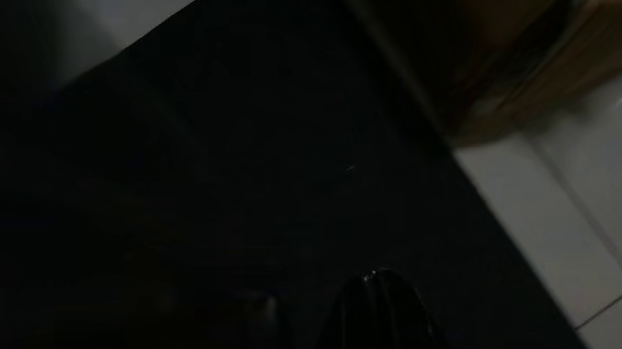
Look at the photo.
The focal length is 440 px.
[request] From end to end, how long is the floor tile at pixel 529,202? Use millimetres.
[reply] 285 mm
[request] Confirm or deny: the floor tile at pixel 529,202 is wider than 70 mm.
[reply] yes
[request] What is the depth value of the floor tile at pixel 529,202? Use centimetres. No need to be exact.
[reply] 65 cm
